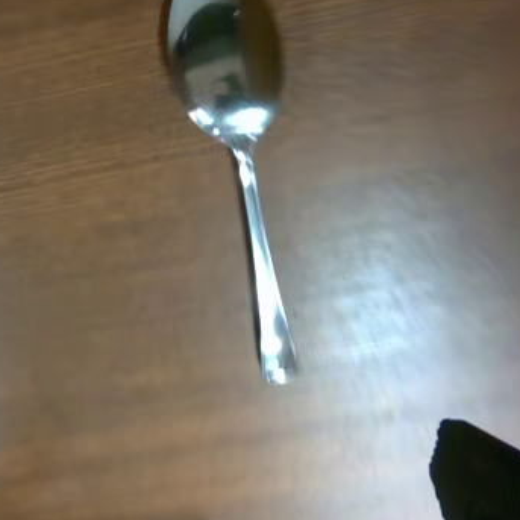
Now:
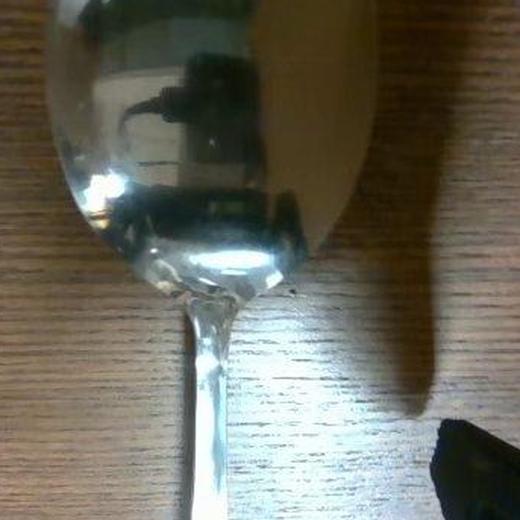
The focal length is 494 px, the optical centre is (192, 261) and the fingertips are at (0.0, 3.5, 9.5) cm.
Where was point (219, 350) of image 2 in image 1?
[250, 166]
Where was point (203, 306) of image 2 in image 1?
[237, 144]
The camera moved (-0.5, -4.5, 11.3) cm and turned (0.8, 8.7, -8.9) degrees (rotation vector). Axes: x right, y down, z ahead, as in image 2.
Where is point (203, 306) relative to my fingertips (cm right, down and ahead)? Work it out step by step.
Same point in image 1: (237, 144)
Lens distortion: small
Corrected for the turn = (237, 144) rotated by (-0.8, -8.7, 8.9) degrees = (179, 154)
Disparity in y = 154 - 306 = -152 px
Pixels from centre = 154 - 261 = -107 px
Depth = (focal length * move down - pixels from centre * move ahead) / disparity = (494 * (-4.5) - (-107) * 11.3) / (-152) = (-2223 - (-1209.1)) / (-152) = -1013.9 / (-152) = 6.7 cm
Right of the camera = (x - centre x) * depth / focal length = (203 - 192) * 6.7 / 494 = 0.1 cm
Down from the camera = (y - centre y) * depth / focal length = (306 - 261) * 6.7 / 494 = 0.6 cm
From the fingertips = (right, down, depth) - fingertips = (0.1, 0.6, 6.7) - (0.0, 3.5, 9.5) = (0.1, -2.9, -2.8) cm
Between the fingers? no
